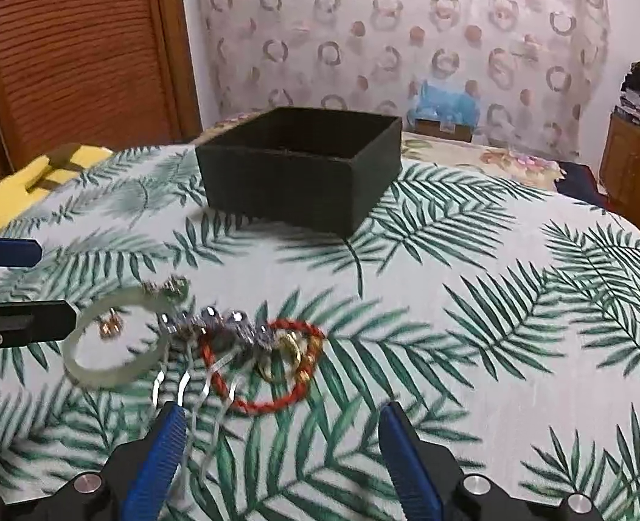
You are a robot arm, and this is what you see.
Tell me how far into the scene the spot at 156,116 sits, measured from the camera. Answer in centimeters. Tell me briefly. Around 121.7 centimeters.
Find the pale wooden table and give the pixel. I can't spot any pale wooden table.
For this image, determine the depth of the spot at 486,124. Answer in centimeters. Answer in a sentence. It's about 184.5 centimeters away.
